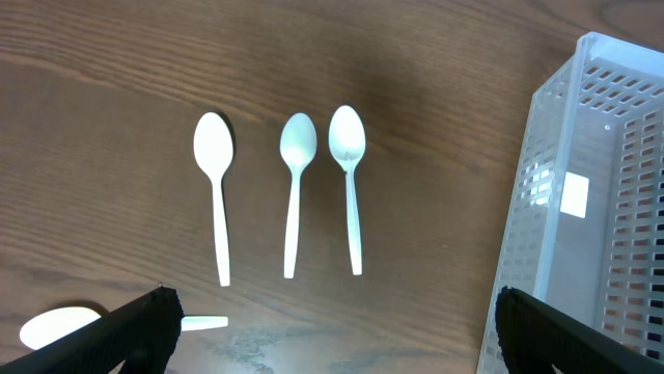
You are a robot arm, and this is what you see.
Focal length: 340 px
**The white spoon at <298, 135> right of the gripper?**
Nope.

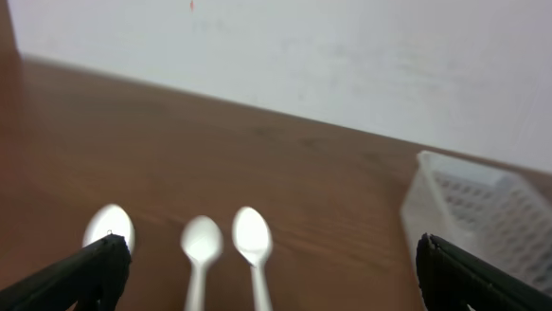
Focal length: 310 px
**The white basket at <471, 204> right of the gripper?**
Yep.

